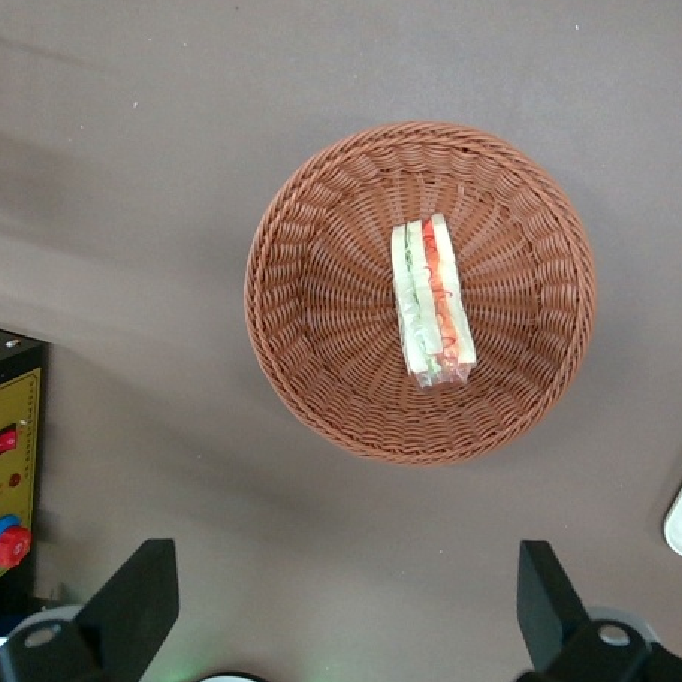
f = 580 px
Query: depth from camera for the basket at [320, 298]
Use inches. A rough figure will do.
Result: Around 21 in
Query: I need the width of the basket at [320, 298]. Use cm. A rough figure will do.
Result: Around 29 cm
